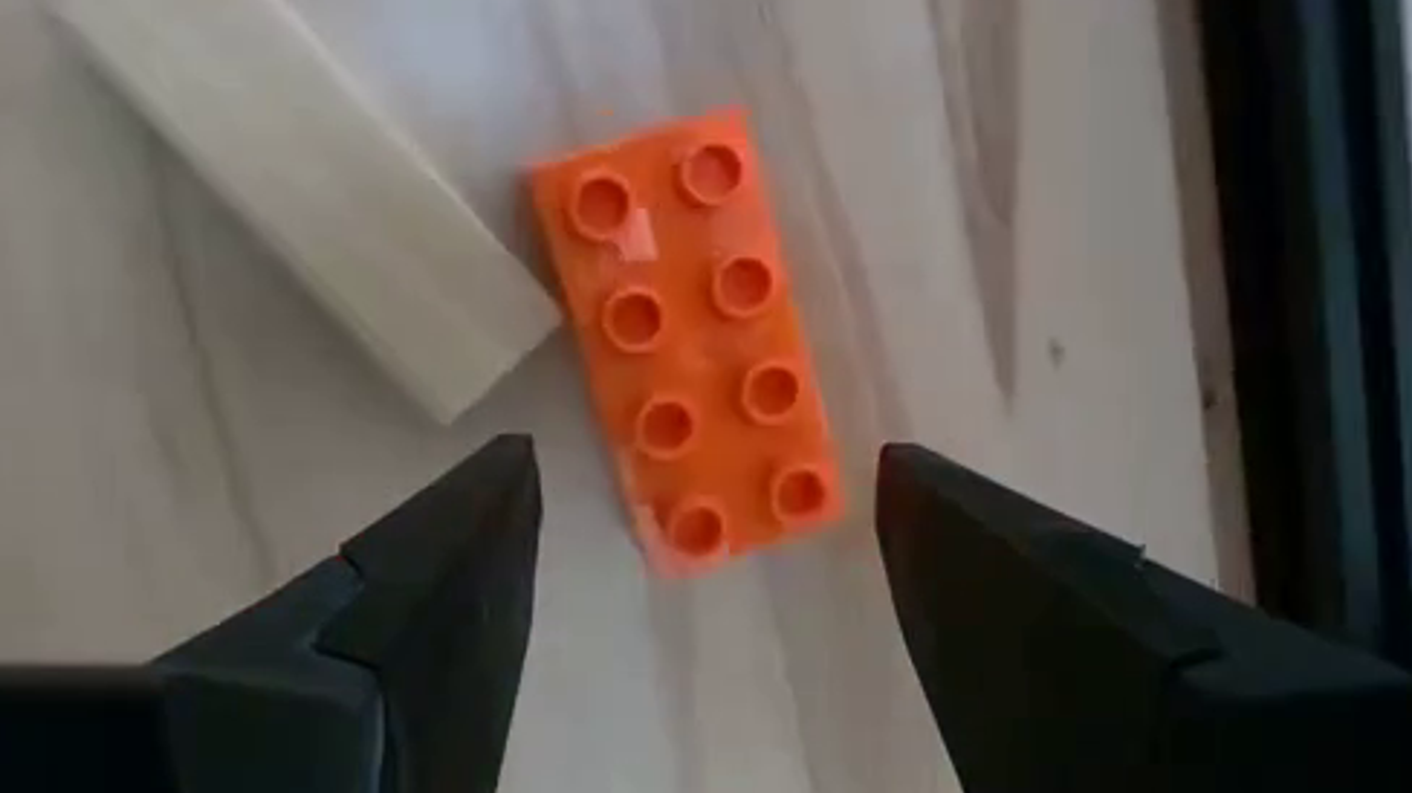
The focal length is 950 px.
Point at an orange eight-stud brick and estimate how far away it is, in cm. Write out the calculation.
Position in the image: (687, 342)
Endpoints: (629, 134), (753, 547)
Apparent size = √((753 - 629)² + (547 - 134)²) = 431 px
True size ≈ 6.3 cm
Distance from the camera = focal length · true size / apparent size = 950 · 6.3 / 431 = 13.9 cm
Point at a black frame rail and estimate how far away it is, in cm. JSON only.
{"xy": [1294, 201], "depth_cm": 16.5}
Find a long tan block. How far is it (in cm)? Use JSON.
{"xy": [311, 201], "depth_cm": 13.4}
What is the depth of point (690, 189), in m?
0.13
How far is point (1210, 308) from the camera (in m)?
0.18
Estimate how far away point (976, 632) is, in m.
0.08
